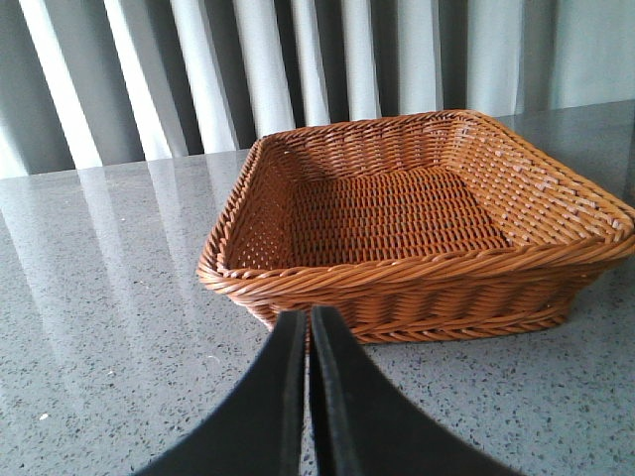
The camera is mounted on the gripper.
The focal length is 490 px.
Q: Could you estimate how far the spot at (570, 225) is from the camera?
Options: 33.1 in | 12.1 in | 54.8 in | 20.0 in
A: 12.1 in
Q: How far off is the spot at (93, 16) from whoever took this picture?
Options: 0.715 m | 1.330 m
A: 0.715 m
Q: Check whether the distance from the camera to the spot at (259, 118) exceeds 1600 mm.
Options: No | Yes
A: No
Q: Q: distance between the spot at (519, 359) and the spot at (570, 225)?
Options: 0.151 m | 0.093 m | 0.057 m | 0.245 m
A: 0.093 m
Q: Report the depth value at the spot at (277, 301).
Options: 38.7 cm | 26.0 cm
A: 26.0 cm
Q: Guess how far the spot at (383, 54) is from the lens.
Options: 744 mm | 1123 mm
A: 744 mm
